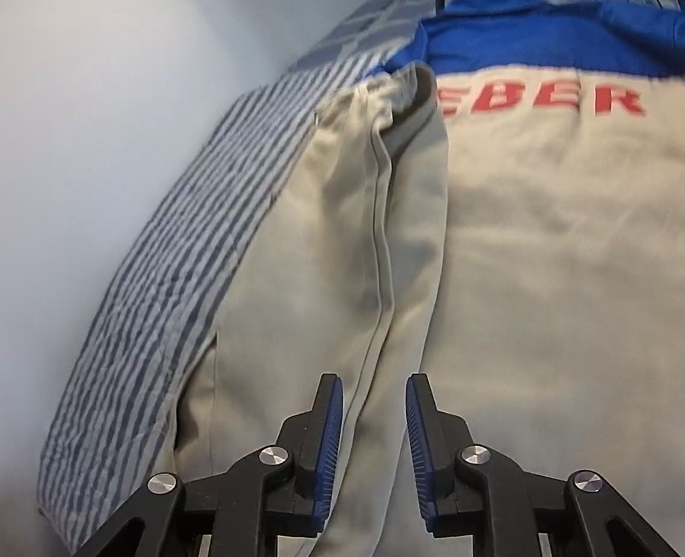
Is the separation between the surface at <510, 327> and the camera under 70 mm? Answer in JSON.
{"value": false}

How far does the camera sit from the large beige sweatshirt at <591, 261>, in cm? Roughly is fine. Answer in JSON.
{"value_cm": 16}

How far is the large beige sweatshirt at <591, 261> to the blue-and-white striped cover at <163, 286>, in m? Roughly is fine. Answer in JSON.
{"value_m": 0.36}

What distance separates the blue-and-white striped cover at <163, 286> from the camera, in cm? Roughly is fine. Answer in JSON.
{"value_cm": 34}

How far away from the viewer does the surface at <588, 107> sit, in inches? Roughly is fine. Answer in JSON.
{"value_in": 9}

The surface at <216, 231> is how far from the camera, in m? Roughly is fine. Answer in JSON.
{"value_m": 0.36}

